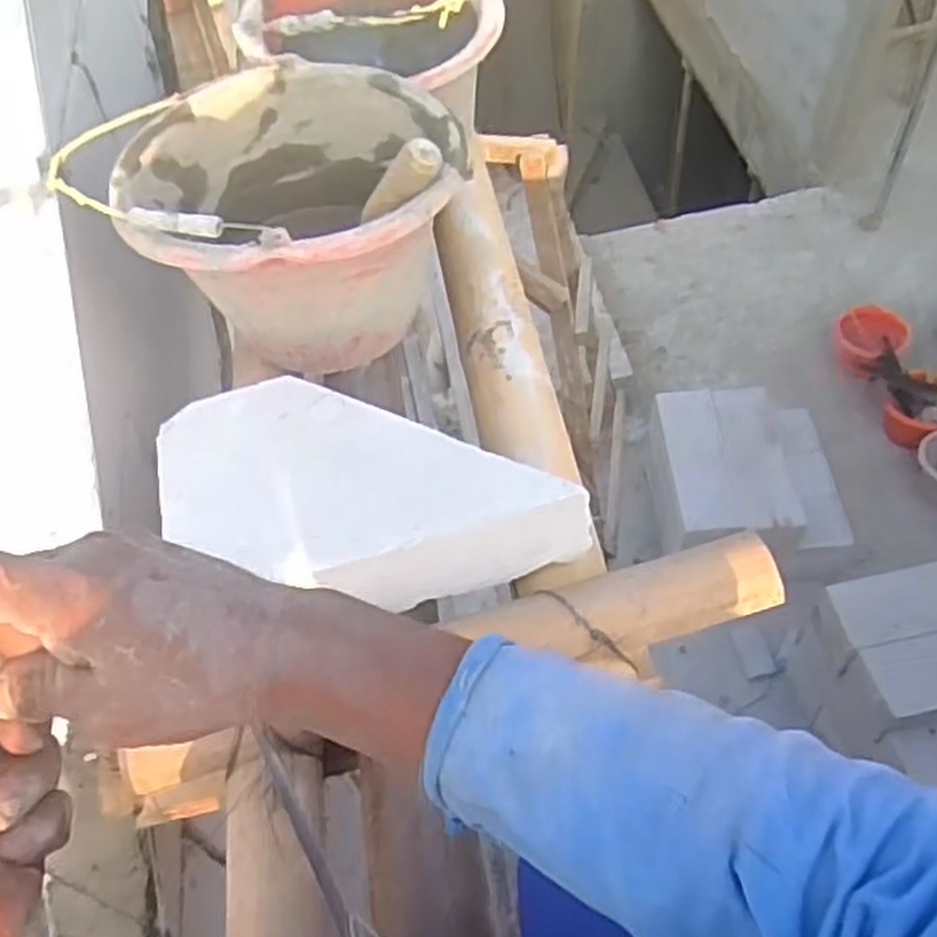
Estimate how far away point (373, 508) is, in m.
0.665
